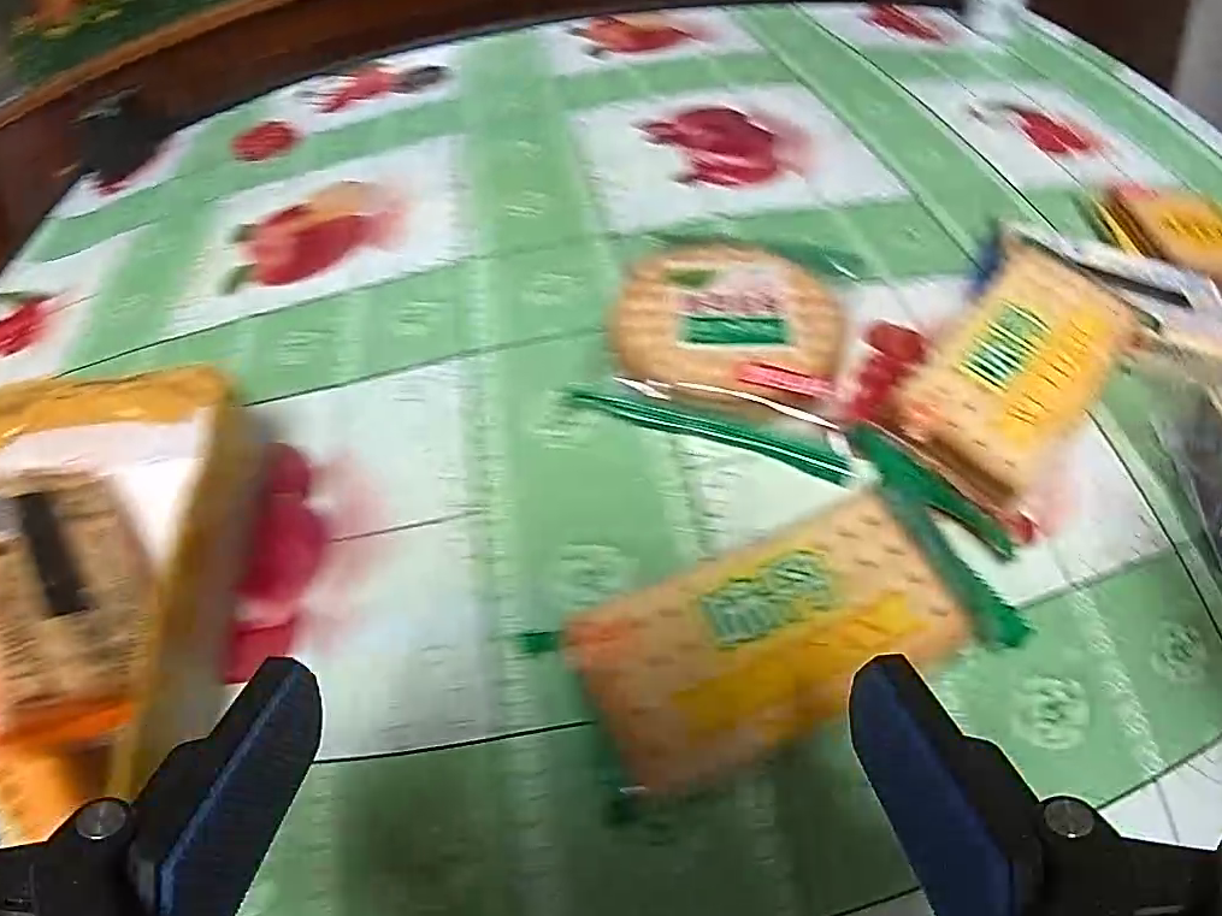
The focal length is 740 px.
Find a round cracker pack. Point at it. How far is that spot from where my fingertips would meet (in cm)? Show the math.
Where the fingertips would meet: at (581, 654), depth ≈ 13.1 cm
Round cracker pack: at (710, 319), depth ≈ 22.3 cm
Ahead = object depth − fingertip depth = 22.3 − 13.1 = 9.2 cm
Right of the fingertips ≈ 4.0 cm
Down from the fingertips ≈ -7.8 cm
Straight-line distance = √(ahead² + right² + down²) = √(9.2² + 4.0² + (-7.8)²) = 12.7 cm
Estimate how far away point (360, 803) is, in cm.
15.7
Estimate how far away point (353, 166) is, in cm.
36.9
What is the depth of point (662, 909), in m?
0.135
